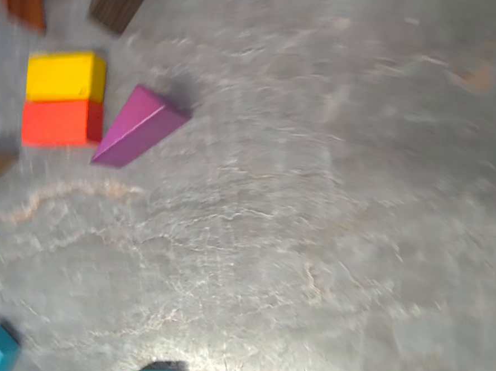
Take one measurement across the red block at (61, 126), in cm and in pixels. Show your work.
Real size ~ 2.9 cm
Endpoints: (61, 101), (62, 145)
Size in pixels = sqrt((62 - 61)**2 + (145 - 101)**2) = 44 px
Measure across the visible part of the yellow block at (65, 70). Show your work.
Real size ~ 3.2 cm
Endpoints: (65, 100), (66, 53)
Size in pixels = sqrt((66 - 65)**2 + (100 - 53)**2) = 47 px
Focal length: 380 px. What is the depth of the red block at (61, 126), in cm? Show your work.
Distance = focal length * real size / size in pixels = 380 * 2.9 / 44 = 25.0 cm
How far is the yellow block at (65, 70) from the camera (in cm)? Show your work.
Distance = focal length * real size / size in pixels = 380 * 3.2 / 47 = 25.9 cm
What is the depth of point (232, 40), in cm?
24.7
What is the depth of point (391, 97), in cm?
21.7
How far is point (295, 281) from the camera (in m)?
0.229
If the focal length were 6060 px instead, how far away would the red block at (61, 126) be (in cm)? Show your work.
Distance = focal length * real size / size in pixels = 6060 * 2.9 / 44 = 399.4 cm
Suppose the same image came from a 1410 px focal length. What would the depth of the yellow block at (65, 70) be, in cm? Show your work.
Distance = focal length * real size / size in pixels = 1410 * 3.2 / 47 = 96.0 cm
